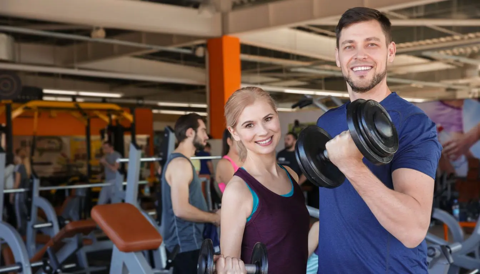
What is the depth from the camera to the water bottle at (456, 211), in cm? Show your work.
Edge pixels: (455, 198), (456, 220)
Real size parallel to the image plane ~ 27.8 cm
Size in the image = sqrt((456 - 455)**2 + (220 - 198)**2) = 22 px
Focal length ~ 480 px
Depth = focal length * real size / size in the image = 480 * 27.8 / 22 = 606.5 cm
